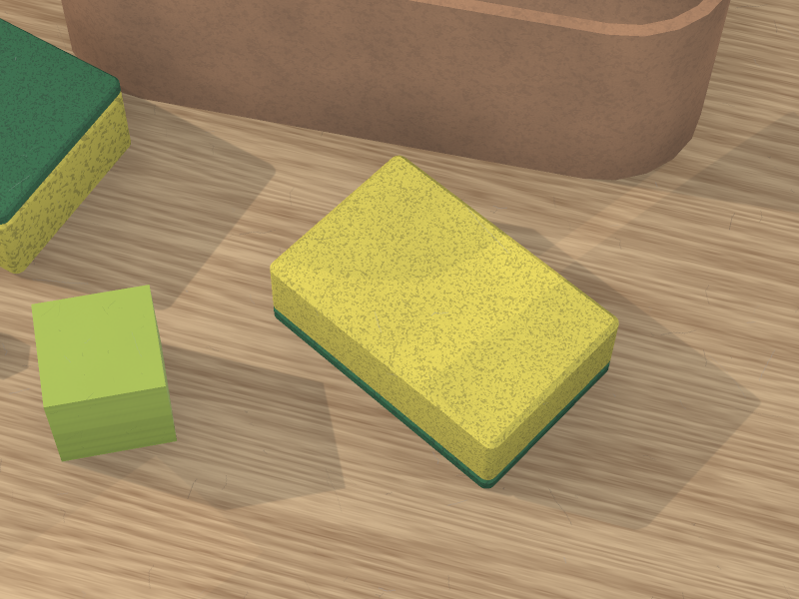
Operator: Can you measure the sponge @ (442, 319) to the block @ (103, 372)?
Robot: about 4.6 inches
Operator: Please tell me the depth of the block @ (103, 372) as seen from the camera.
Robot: about 23.6 inches
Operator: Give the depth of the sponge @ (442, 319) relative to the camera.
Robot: about 24.3 inches
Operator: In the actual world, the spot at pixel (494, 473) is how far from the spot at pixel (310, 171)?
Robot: about 5.9 inches
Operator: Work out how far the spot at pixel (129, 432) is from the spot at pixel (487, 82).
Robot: about 7.1 inches
